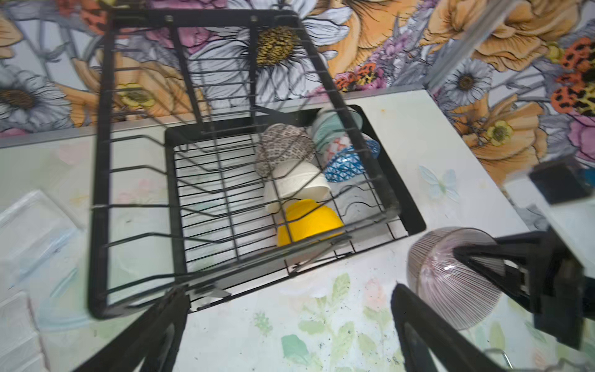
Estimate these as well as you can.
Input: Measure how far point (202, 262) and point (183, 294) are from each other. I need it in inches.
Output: about 11.4 in
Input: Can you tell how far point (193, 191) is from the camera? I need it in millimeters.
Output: about 394 mm
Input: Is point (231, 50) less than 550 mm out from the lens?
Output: yes
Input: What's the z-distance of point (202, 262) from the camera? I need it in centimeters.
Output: about 34.6 cm
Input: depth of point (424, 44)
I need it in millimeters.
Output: about 565 mm
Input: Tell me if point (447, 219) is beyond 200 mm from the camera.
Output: yes
